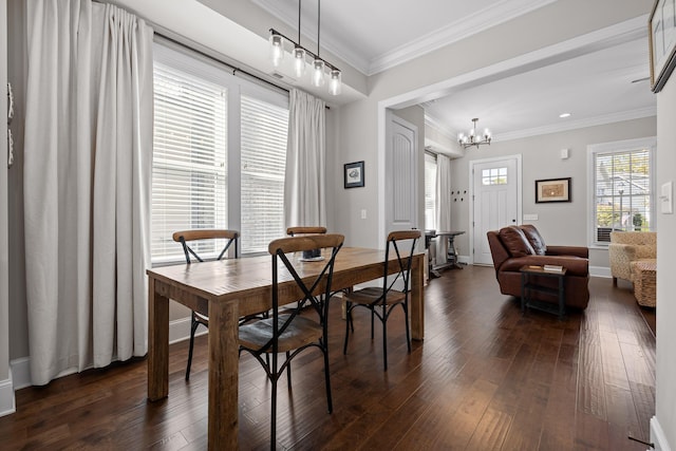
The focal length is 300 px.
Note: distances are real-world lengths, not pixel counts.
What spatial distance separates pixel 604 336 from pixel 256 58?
4.06 meters

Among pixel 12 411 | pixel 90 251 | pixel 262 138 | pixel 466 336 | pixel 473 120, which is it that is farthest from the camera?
pixel 473 120

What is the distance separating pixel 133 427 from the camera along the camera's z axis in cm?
148

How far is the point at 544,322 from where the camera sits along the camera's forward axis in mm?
2969

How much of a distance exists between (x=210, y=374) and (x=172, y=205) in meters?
1.85

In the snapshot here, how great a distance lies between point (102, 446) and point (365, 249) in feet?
6.87

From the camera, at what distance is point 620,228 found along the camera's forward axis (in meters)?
5.29

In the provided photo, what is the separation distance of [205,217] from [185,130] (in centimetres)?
79

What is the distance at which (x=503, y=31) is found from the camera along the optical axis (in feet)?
9.17

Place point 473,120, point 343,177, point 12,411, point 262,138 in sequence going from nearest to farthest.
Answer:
point 12,411, point 262,138, point 343,177, point 473,120

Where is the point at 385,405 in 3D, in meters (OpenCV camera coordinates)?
(0.26, 0.98, 1.64)

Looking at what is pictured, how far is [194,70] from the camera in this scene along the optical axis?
108 inches

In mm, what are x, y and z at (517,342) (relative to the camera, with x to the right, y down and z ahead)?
(1470, 963, 2477)

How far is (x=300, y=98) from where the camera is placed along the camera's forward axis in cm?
356

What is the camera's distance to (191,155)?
274 centimetres

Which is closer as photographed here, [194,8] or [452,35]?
[194,8]

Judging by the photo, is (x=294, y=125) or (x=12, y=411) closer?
(x=12, y=411)

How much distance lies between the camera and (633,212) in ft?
17.0

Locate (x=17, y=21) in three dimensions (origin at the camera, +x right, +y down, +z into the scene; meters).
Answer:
(-1.98, -1.26, 1.86)

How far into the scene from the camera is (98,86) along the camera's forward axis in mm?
2098

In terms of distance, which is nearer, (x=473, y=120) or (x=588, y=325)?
(x=588, y=325)

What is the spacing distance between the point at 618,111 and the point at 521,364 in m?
5.51

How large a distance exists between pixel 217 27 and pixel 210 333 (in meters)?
2.47
